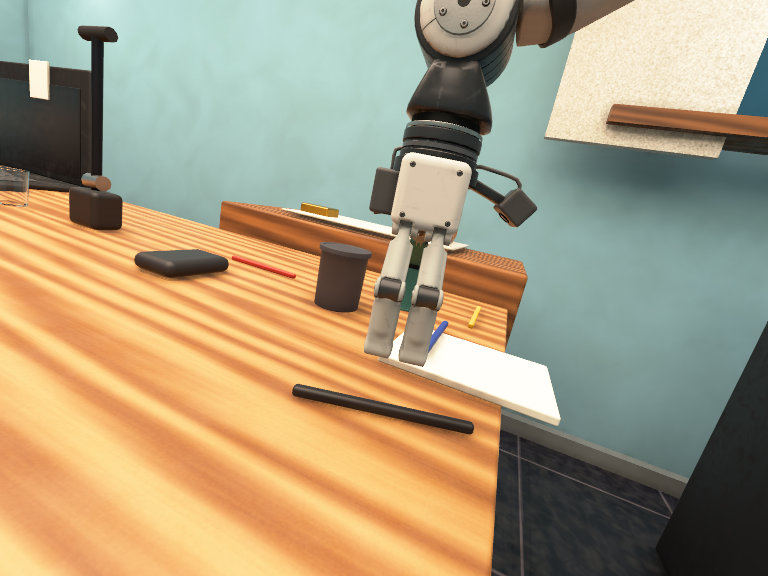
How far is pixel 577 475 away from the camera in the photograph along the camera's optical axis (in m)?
1.47

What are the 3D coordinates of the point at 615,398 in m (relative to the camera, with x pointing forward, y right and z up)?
(1.634, 1.123, -0.536)

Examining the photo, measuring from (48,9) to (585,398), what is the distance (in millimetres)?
4638

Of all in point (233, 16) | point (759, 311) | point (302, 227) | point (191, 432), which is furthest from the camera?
point (233, 16)

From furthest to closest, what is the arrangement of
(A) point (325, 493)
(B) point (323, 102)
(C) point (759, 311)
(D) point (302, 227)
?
(B) point (323, 102)
(C) point (759, 311)
(D) point (302, 227)
(A) point (325, 493)

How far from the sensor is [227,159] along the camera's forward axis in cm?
223.9

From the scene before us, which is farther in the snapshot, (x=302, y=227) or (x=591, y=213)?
(x=591, y=213)

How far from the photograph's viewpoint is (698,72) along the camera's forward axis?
3.868 ft

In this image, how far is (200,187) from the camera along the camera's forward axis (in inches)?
92.73

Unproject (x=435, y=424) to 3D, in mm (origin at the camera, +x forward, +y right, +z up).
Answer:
(323, 49, -131)

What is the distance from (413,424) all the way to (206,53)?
2.74m

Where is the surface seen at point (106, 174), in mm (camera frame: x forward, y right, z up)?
(2675, -2203, 901)

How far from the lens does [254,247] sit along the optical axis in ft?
3.31

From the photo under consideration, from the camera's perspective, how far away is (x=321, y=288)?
0.59 meters

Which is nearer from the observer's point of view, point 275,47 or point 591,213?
point 591,213

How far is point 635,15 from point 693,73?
0.963ft

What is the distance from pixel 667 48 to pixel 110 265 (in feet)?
5.91

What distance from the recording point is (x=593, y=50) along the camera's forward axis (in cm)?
127.4

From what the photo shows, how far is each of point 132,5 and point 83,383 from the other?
324.9cm

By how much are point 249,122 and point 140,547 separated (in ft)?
7.89

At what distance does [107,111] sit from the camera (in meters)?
2.57

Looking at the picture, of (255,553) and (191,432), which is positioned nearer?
(255,553)

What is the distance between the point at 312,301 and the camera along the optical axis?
0.62 meters
